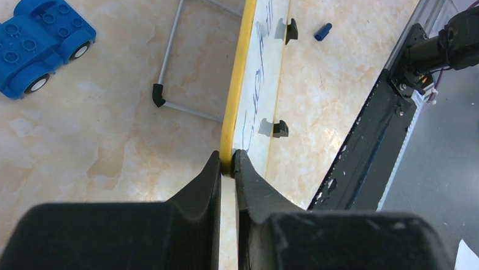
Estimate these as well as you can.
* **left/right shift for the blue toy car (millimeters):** left: 169
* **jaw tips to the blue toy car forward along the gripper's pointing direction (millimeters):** 97
